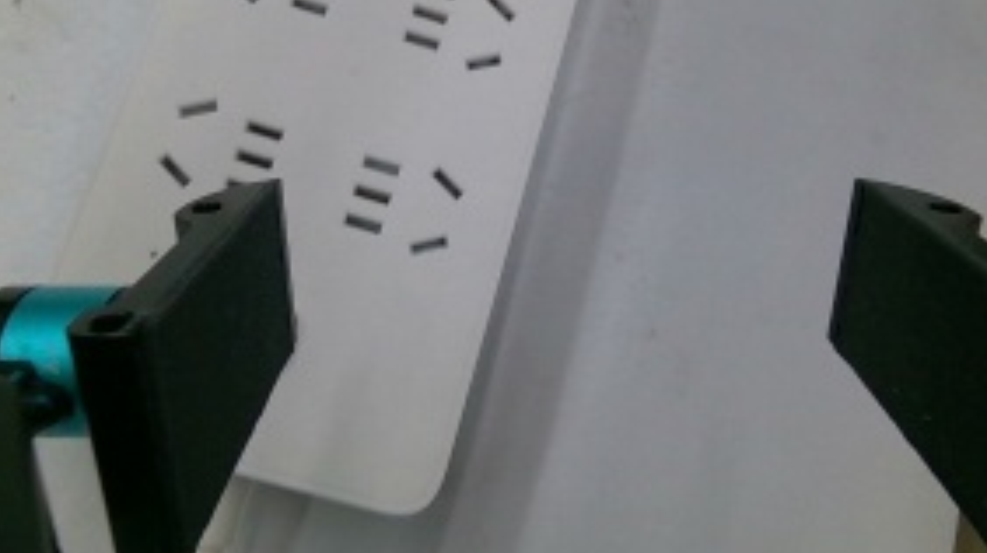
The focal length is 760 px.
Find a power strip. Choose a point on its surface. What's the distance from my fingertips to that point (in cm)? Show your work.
Where the fingertips would meet: at (565, 230), depth: about 11.2 cm
Power strip: at (351, 68), depth: about 16.2 cm
Ahead = object depth - fingertip depth = 16.2 - 11.2 = 5.0 cm
Right of the fingertips: about -4.1 cm
Down from the fingertips: about -3.4 cm
Total distance = sqrt(ahead^2 + right^2 + down^2) = sqrt(5.0^2 + (-4.1)^2 + (-3.4)^2) = 7.3 cm
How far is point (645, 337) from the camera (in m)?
0.19
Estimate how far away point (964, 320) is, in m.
0.08
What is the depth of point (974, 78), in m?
0.21
